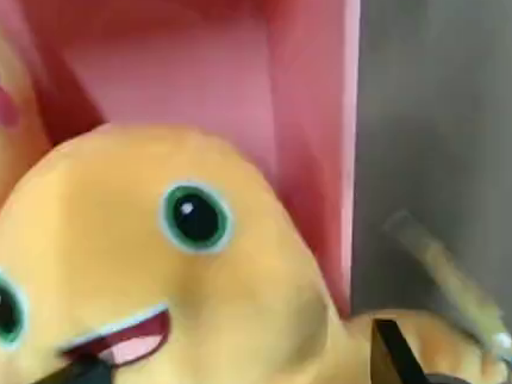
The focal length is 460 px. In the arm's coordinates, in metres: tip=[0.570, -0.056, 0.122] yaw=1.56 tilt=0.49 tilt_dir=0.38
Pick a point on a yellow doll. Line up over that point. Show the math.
Yellow doll: at (157, 278)
Where the gripper would land: (240, 327)
Offset right in the image ≈ -0.022 m
Offset up in the image ≈ 0.038 m
Image right, in the arm's axes = (cos(yaw), sin(yaw)) = (cos(1.56), sin(1.56)) = (0.011, 1.000)
Image up, in the arm's axes = (-sin(yaw), cos(yaw)) = (-1.000, 0.011)
Move = offset right * image right + offset up * image up = -0.022 * (0.011, 1.000) + 0.038 * (-1.000, 0.011) = (-0.038, -0.022) m
Target = tip + move = (0.570, -0.056) + (-0.038, -0.022) = (0.532, -0.078) m
Length of the move = sqrt((-0.038)^2 + (-0.022)^2) = 0.044 m
Lined up before moving (within 0.02 m)? 0.044 >= 0.02, so no
